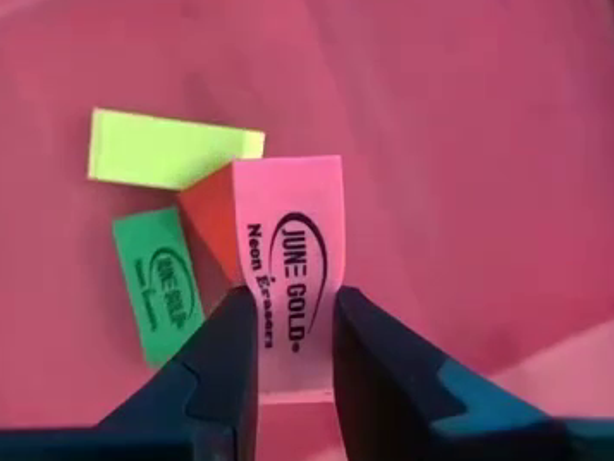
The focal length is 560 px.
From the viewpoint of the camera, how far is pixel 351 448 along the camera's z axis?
0.089 meters

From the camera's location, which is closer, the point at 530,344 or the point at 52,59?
the point at 52,59

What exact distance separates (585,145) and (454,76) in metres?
0.052

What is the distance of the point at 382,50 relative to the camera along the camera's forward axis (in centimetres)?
17.5

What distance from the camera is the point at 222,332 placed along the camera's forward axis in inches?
3.31

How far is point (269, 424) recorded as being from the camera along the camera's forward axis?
0.186 m

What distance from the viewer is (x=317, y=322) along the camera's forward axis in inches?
3.69

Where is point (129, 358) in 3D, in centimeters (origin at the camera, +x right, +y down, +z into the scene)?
(-5.6, 4.1, 17.2)

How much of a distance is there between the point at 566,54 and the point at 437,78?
0.044 m

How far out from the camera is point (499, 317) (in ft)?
0.653

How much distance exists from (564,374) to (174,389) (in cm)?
18.0

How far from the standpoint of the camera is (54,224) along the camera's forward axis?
0.160 metres

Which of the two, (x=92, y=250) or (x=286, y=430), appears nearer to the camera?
(x=92, y=250)

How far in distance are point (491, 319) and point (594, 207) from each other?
0.051 m

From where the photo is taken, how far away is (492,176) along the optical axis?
190 millimetres

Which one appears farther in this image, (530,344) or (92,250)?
(530,344)

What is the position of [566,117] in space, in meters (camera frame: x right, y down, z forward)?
(0.084, -0.037, 0.192)
